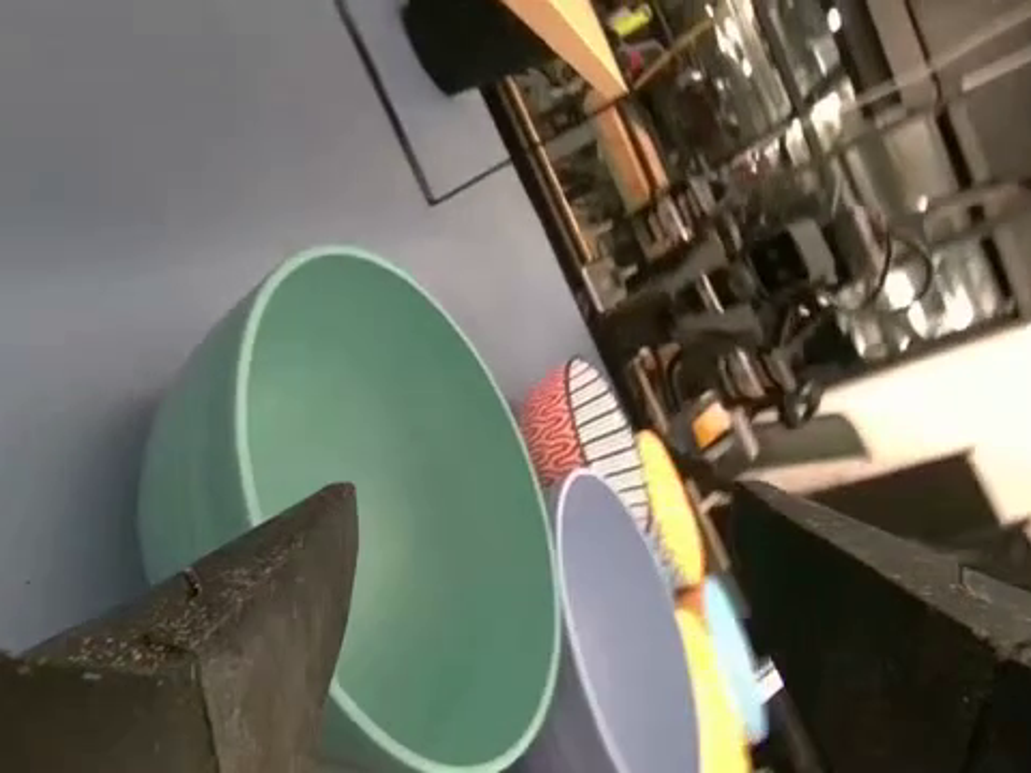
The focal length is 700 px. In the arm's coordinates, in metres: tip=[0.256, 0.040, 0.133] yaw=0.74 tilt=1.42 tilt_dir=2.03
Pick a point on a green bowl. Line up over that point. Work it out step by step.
Green bowl: at (336, 387)
Going straight down, the gripper lands at: (4, 712)
Error right in the image: about 0.028 m
Error up in the image: about 0.122 m
Image right, in the arm's axes = (cos(yaw), sin(yaw)) = (cos(0.74), sin(0.74)) = (0.738, 0.674)
Image up, in the arm's axes = (-sin(yaw), cos(yaw)) = (-0.674, 0.738)
Move = error right * image right + error up * image up = 0.028 * (0.738, 0.674) + 0.122 * (-0.674, 0.738) = (-0.062, 0.109) m
New position = tip + move = (0.256, 0.040) + (-0.062, 0.109) = (0.194, 0.149) m
Distance to move = sqrt((-0.062)^2 + 0.109^2) = 0.125 m
Lined up already (within 0.02 m)? 0.125 >= 0.02, so no
